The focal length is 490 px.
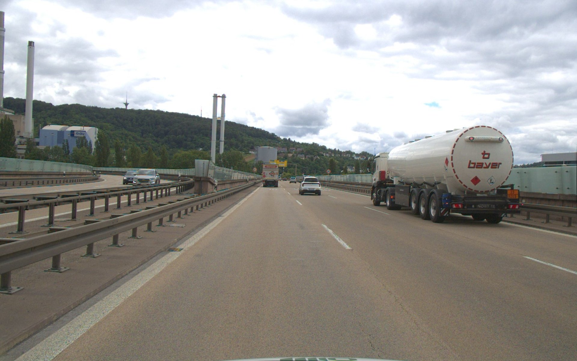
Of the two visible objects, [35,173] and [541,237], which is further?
[35,173]

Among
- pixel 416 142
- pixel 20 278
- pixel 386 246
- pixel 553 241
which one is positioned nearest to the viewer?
pixel 20 278

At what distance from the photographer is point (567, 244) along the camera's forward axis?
12181 millimetres

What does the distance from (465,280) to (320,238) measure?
17.6 ft

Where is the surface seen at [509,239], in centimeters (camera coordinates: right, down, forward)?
(578, 157, 1298)

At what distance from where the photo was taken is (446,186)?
18219mm

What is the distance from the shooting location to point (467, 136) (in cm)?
1638

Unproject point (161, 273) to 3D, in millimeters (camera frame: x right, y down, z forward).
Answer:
(-2081, 1446, 7665)

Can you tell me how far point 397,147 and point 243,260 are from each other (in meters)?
19.0

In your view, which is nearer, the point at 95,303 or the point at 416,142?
the point at 95,303

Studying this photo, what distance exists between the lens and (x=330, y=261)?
9093 mm

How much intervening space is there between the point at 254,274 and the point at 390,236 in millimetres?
6278

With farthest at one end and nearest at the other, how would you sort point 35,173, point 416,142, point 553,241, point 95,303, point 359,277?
1. point 35,173
2. point 416,142
3. point 553,241
4. point 359,277
5. point 95,303

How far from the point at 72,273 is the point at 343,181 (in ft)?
226

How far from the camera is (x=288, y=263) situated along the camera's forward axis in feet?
28.9

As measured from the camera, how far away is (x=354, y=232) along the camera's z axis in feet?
45.9

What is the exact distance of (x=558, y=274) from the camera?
808 centimetres

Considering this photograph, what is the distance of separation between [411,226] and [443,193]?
94.6 inches

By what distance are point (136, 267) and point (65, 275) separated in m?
1.35

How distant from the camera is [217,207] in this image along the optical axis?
23053 mm

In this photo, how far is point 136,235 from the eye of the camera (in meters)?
11.1

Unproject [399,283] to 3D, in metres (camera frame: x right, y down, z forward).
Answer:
(1.57, 1.49, 7.16)

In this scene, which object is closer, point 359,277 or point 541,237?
point 359,277
